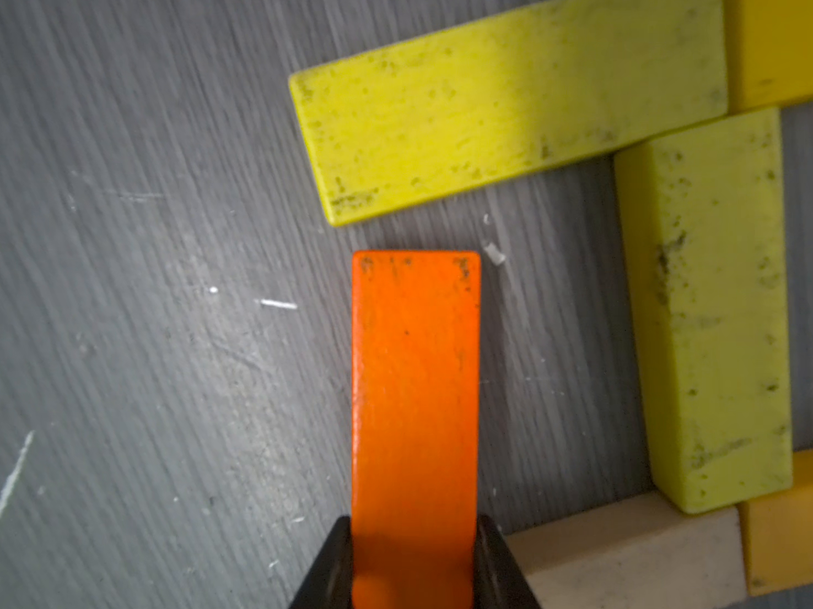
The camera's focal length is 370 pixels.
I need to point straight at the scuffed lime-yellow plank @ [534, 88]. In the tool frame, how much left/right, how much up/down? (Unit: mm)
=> 23 to the right, 94 up
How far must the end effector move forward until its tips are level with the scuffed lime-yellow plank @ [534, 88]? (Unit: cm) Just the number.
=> 2.6
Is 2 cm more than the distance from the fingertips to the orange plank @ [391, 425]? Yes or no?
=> No.
